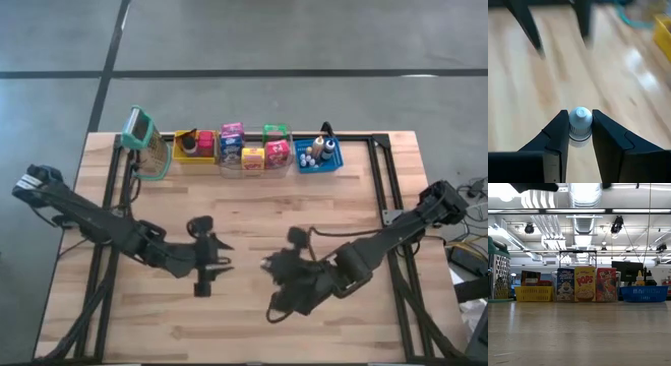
Q: What's nearer the camera in this picture, the point at <636, 113> or the point at <633, 36>?
A: point at <636, 113>
Q: Of the two, the small white-capped bottle @ <580, 121> and the point at <516, 61>, which one is farther back?
A: point at <516, 61>
Q: In this picture, how far from the camera is the point at <501, 69>? Use mm.
A: 375
Q: What's nearer the camera in this picture, the point at <596, 137> or the point at <599, 79>?
A: point at <596, 137>
